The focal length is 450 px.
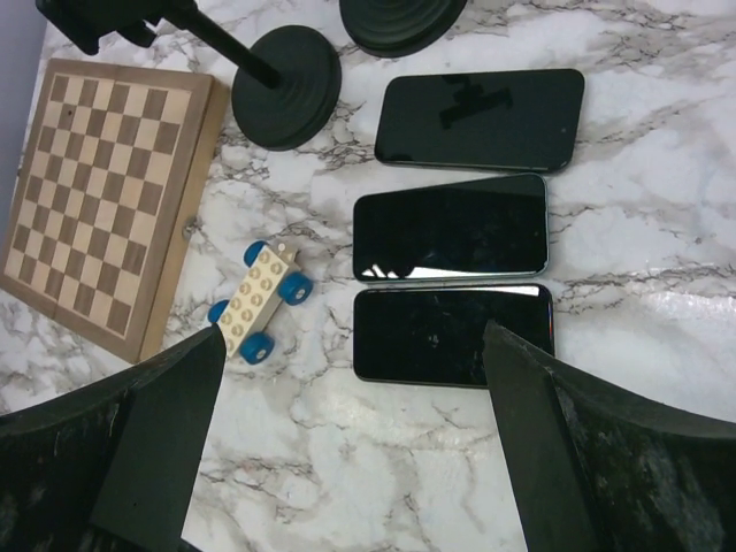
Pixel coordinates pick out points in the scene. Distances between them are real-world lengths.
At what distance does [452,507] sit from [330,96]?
33.5cm

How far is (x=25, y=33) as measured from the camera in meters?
0.614

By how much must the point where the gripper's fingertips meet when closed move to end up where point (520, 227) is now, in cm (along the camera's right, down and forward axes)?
(10.7, -5.4, 15.5)

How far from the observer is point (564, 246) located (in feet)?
0.985

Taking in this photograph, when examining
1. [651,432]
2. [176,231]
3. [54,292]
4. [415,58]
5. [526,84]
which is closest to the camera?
[651,432]

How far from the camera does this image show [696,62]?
276 millimetres

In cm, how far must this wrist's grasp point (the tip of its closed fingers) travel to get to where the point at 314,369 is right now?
23.7

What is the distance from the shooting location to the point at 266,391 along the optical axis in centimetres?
39.5

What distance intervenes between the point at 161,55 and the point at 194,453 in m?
0.506

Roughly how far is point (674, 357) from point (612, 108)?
0.163 m

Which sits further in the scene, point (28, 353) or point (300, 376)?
point (28, 353)

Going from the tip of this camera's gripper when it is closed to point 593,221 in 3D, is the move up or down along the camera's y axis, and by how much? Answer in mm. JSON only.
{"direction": "up", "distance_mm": 57}

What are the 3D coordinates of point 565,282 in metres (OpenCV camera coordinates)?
(0.129, 0.003, 0.298)

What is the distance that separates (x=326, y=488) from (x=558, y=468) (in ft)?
1.026

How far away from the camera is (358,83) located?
381 mm

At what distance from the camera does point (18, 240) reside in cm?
54.2

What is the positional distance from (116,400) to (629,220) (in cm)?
29.7

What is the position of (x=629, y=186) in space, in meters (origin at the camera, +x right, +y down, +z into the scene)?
(0.165, -0.059, 0.286)

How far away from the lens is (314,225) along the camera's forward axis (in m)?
0.388

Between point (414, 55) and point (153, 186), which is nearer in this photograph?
point (414, 55)

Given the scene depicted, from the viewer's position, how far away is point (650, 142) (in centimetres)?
28.3

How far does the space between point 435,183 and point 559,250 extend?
103 mm

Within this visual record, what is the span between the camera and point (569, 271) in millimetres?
298

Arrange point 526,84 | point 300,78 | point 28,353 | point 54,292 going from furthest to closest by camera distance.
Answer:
1. point 28,353
2. point 54,292
3. point 300,78
4. point 526,84

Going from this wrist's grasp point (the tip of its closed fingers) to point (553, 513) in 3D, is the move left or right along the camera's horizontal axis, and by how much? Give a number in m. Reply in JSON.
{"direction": "right", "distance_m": 0.043}

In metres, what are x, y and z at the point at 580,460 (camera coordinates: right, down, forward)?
(0.037, 0.032, 0.078)

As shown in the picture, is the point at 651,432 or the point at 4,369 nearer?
the point at 651,432
